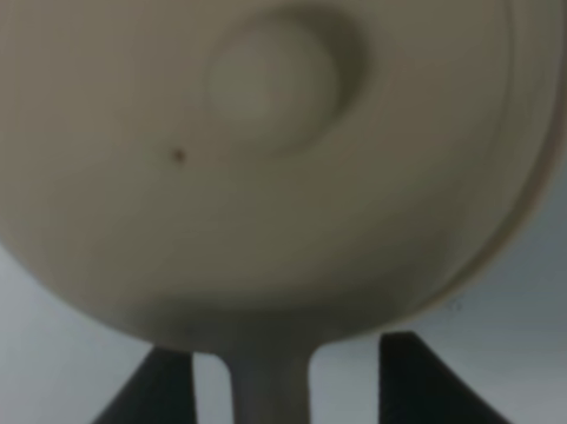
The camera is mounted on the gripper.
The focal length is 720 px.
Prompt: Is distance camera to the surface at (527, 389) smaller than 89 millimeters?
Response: No.

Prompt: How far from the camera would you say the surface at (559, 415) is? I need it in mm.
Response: 164 millimeters.

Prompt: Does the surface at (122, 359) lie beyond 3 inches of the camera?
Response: Yes.

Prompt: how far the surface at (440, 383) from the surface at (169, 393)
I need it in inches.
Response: 1.4 inches.

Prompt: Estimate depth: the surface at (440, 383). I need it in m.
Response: 0.098 meters.

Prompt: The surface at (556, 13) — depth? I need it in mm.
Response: 143 millimeters.

